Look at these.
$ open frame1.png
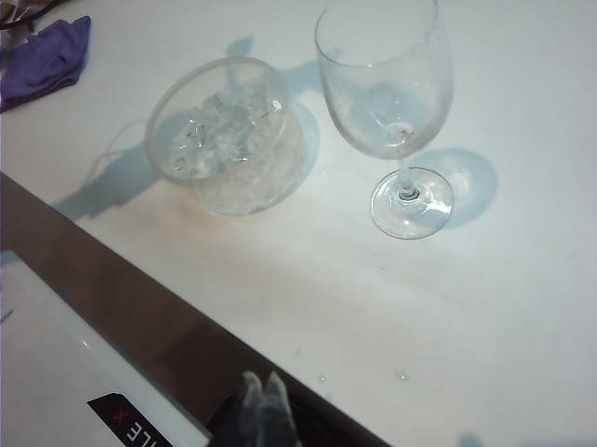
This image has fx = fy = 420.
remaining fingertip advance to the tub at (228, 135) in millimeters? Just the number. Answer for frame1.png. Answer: 369
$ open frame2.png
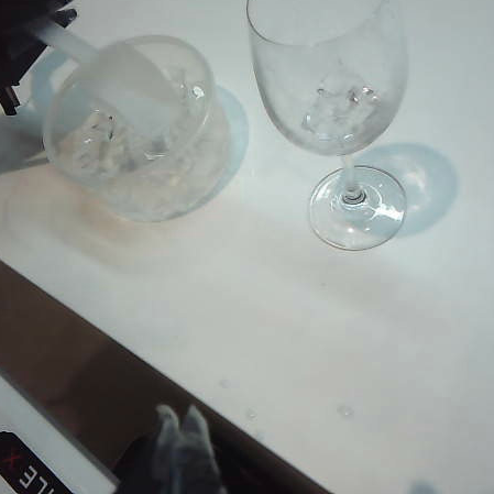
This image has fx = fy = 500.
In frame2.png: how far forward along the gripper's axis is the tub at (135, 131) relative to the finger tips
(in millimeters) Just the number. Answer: 371
